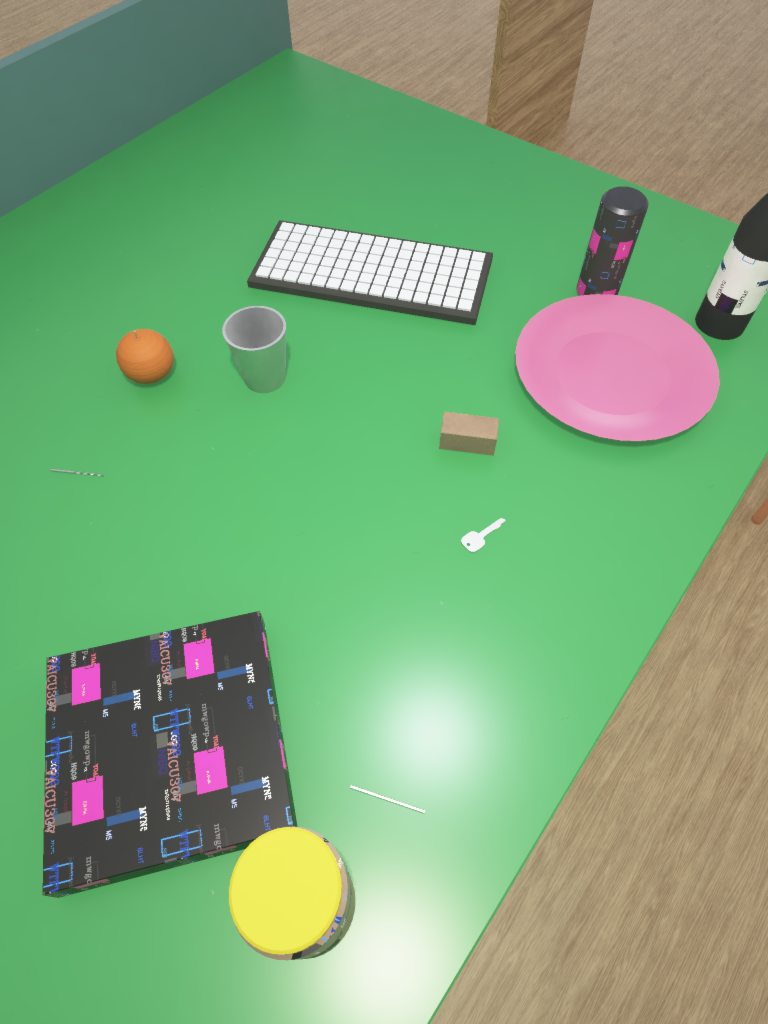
Question: If I'm looking through this camera, how far away is the keyboard near (373,271)? Report lengths in inches. Roughly is fine. Answer in JSON.
Answer: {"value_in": 36}

Question: Which is at a greater distance from the camera, pixel (108,787) or the cup near (257,333)? Answer in JSON.
Answer: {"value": "cup near (257,333)"}

Question: Report the depth value at the key near (478,538). Report lengths in inches. Roughly is fine. Answer in JSON.
Answer: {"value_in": 28}

Question: how much behind pixel (60,849) is pixel (13,490)
Report lengths in inches. Roughly is fine. Answer in JSON.
Answer: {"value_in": 8}

